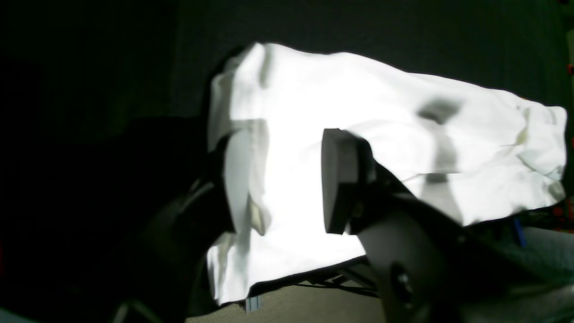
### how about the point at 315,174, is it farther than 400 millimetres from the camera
No

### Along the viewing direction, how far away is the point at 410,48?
28 centimetres

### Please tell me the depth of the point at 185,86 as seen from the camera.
16 centimetres

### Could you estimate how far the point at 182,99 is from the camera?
16 centimetres

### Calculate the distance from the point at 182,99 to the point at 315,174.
11 centimetres

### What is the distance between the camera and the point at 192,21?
17 centimetres

